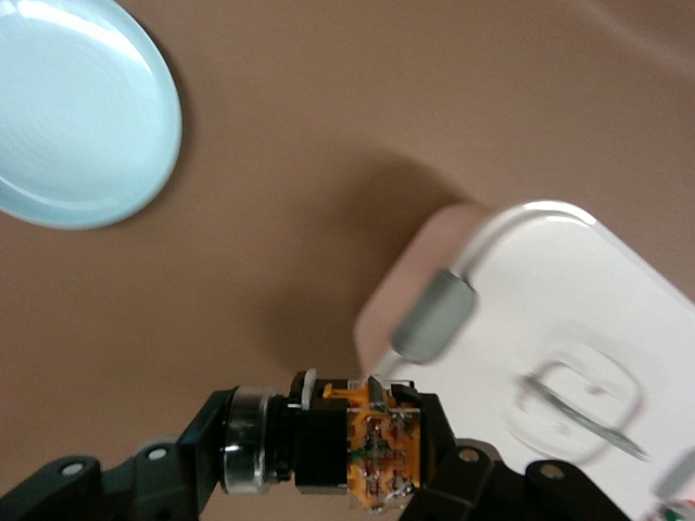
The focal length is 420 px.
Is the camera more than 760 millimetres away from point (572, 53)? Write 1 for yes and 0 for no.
0
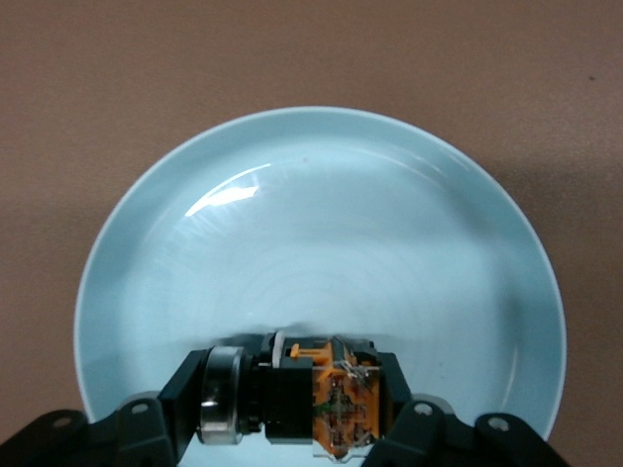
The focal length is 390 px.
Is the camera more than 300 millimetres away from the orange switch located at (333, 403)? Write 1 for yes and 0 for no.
0
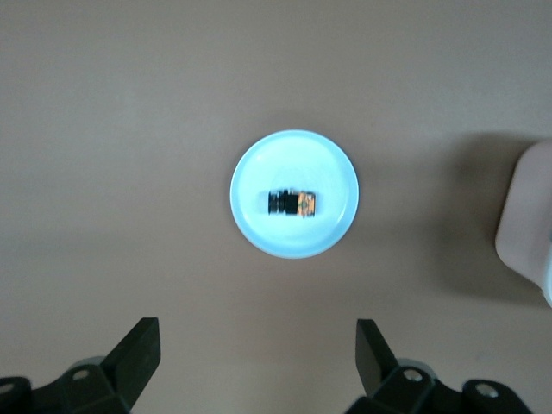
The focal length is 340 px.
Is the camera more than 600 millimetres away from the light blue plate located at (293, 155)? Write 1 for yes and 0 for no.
0
